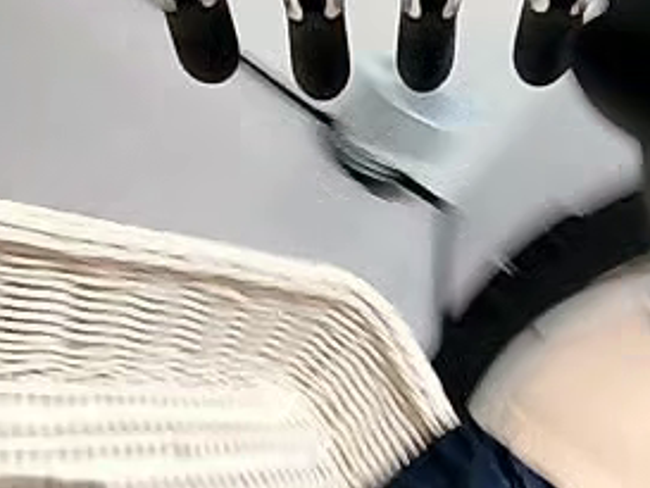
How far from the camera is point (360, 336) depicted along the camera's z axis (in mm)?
415

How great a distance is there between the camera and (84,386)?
34.0cm

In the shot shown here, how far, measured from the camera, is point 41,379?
32.9cm

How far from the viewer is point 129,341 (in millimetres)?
348

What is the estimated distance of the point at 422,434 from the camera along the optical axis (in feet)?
1.26

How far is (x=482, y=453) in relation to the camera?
37.5cm

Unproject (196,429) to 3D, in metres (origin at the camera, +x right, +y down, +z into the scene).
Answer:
(-0.063, 0.091, 0.360)

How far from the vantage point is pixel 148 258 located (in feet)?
1.10

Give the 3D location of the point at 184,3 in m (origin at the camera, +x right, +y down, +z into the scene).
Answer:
(-0.029, -0.050, 0.158)

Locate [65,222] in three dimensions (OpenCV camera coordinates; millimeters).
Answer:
(-107, -9, 308)

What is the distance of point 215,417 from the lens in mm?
372

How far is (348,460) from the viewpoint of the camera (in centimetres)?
39.5
